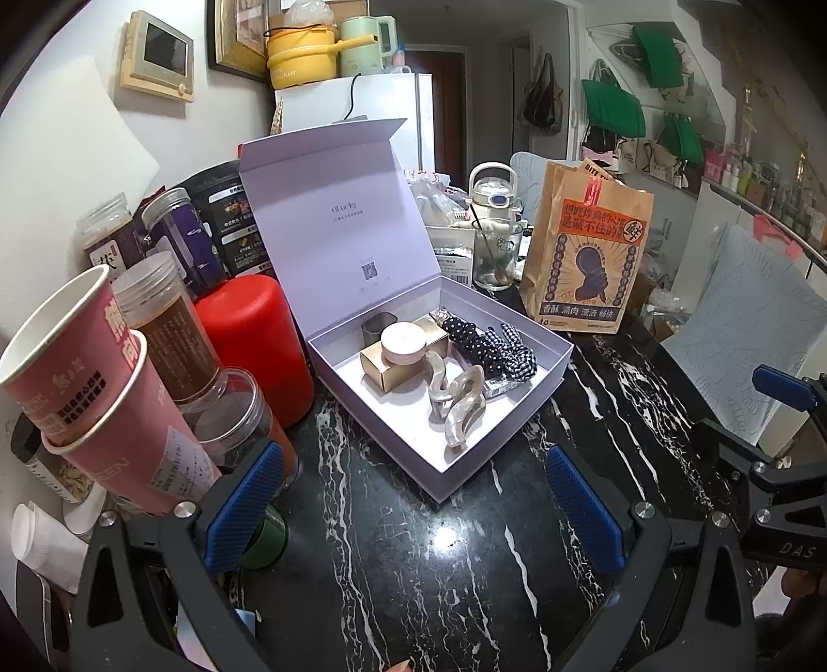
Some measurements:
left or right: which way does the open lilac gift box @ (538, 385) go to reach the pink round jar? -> left
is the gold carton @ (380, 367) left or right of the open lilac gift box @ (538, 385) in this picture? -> left
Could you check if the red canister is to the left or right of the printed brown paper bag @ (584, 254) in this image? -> left
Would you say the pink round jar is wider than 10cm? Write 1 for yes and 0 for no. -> 0
